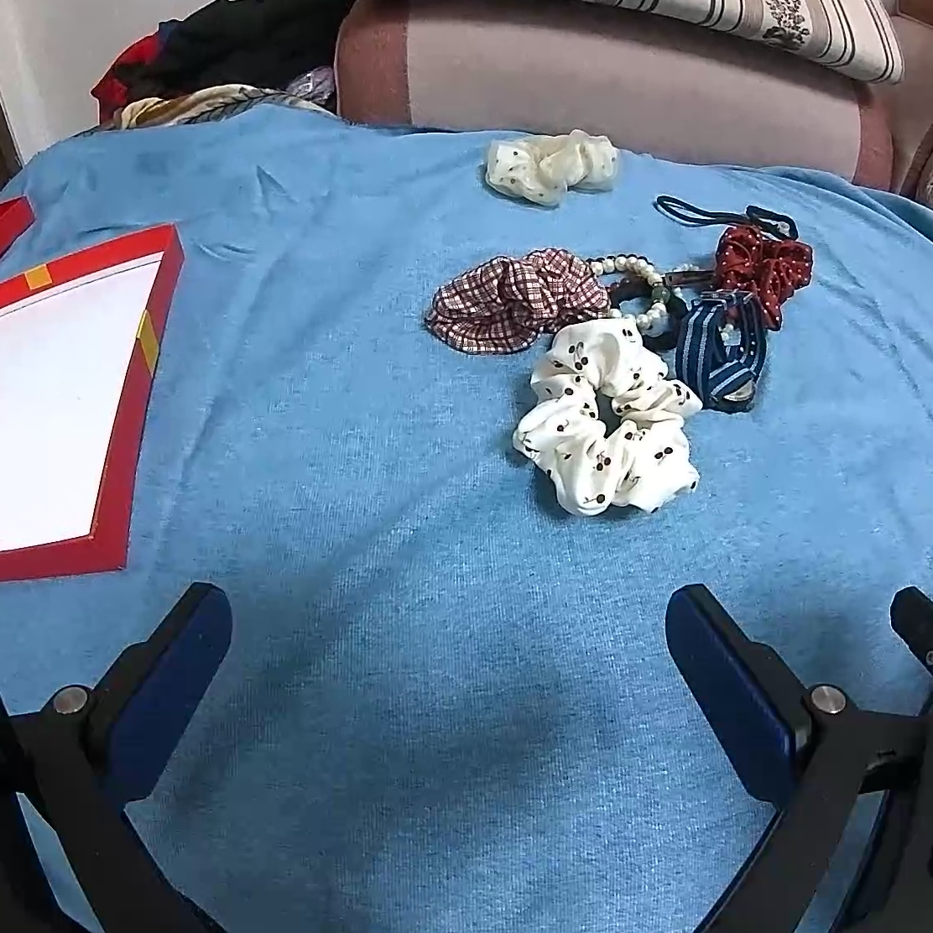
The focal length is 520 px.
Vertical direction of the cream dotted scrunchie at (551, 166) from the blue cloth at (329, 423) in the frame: up
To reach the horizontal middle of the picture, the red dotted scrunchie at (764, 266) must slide left.
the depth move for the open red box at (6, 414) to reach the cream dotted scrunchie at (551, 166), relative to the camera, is farther
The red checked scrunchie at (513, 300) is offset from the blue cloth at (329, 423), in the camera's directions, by 9 centimetres to the right, 6 centimetres up and 1 centimetre forward.
